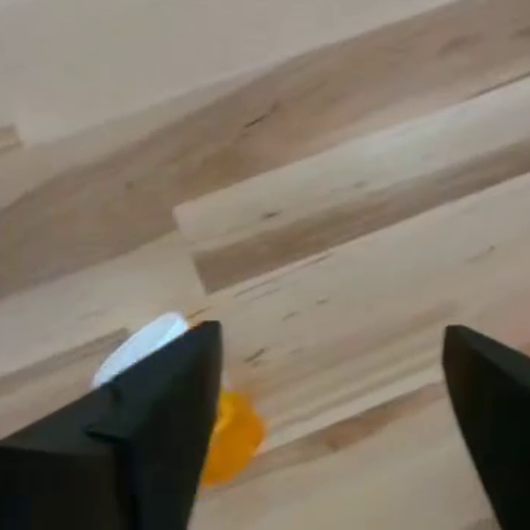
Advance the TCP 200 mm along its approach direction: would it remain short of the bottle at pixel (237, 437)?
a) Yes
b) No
b
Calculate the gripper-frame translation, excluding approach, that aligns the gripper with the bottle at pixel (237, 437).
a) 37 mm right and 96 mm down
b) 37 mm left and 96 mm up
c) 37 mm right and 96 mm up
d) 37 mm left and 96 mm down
d
